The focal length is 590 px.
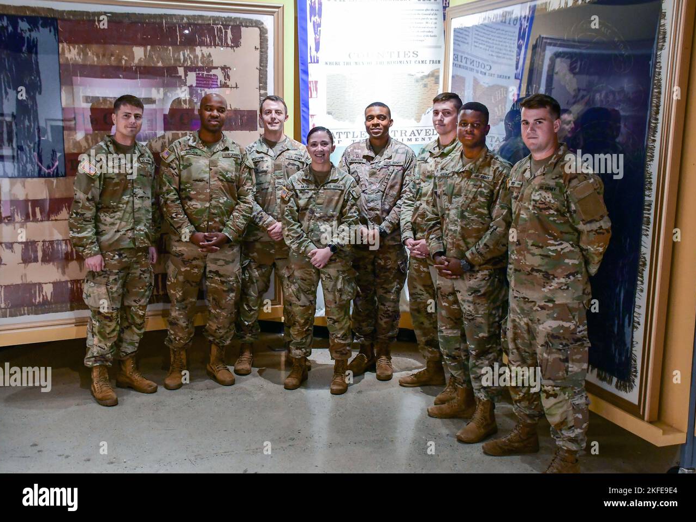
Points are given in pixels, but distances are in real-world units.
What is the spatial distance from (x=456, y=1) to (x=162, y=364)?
3763 millimetres

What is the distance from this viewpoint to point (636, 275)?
3.06m

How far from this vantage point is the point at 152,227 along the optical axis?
164 inches

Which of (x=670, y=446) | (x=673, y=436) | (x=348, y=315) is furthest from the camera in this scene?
(x=348, y=315)

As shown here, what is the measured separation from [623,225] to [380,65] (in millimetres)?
2713

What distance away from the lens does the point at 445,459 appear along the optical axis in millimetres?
3260

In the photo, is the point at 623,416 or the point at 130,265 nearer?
the point at 623,416

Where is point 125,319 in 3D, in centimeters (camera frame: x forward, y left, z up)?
(413, 156, -41)

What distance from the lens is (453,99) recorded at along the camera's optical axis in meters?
3.98

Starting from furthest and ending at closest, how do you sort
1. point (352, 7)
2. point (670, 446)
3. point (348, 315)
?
point (352, 7) → point (348, 315) → point (670, 446)

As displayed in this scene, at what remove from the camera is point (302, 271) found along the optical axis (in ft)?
13.3

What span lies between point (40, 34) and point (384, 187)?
268 cm

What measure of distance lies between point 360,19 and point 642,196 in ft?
9.84

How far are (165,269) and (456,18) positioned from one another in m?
3.09

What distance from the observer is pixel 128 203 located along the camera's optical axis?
4.00 m

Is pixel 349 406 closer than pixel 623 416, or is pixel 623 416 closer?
pixel 623 416

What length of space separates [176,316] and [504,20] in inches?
123

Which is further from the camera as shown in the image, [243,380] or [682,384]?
[243,380]

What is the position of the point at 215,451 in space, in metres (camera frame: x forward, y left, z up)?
(3.33, 0.75, -1.08)

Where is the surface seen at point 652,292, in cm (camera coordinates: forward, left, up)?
(297, -153, -16)

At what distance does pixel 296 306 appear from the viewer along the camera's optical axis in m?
4.12

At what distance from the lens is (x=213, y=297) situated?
4277 millimetres

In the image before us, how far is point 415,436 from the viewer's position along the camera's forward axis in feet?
11.6
